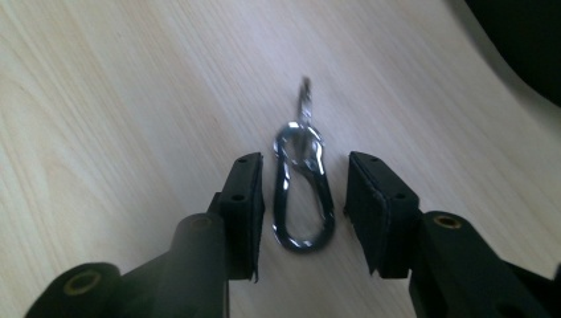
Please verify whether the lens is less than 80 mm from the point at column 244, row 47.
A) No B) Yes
A

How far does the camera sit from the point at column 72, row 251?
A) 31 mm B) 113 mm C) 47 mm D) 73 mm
B

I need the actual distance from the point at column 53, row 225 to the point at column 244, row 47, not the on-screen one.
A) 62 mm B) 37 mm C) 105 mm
C

